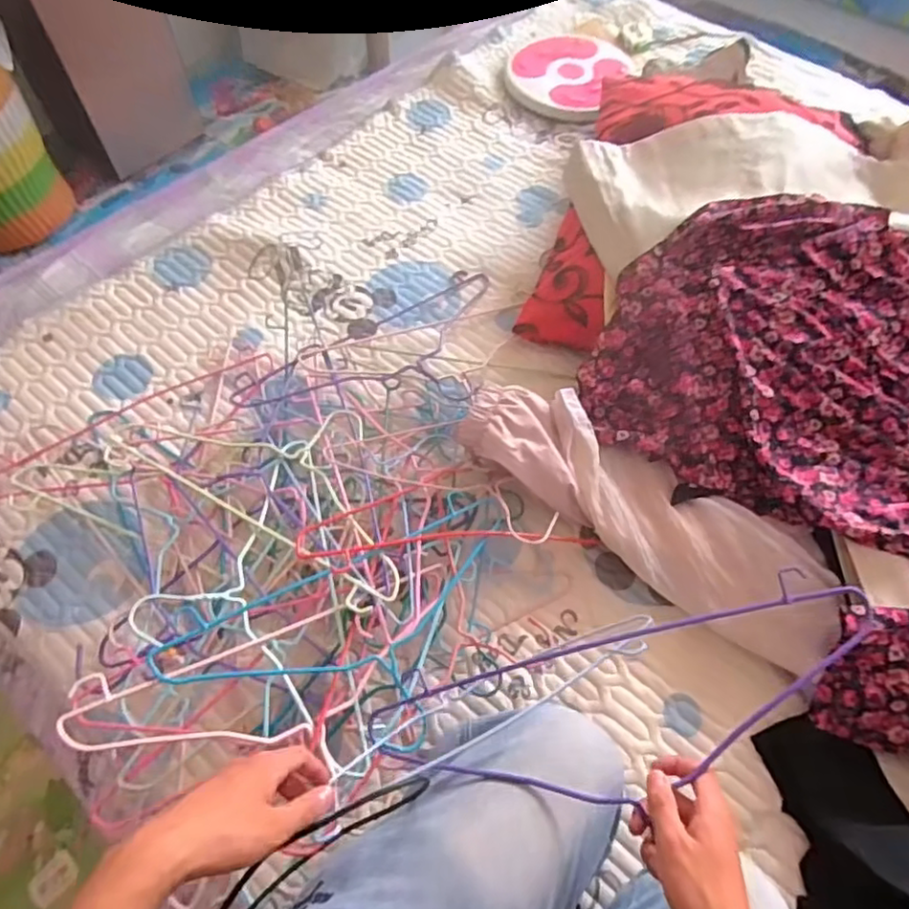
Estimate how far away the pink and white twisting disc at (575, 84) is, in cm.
129.7
